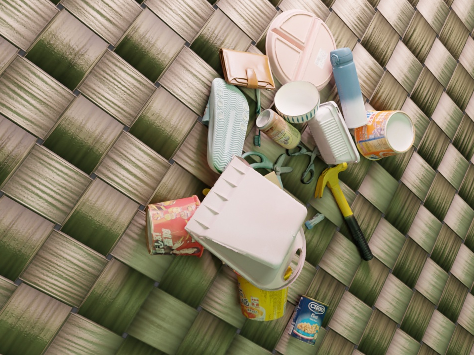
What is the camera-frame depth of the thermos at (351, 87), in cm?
124.7
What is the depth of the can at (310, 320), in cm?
118.8
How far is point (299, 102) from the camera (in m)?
1.135
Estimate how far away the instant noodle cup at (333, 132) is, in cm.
119.2
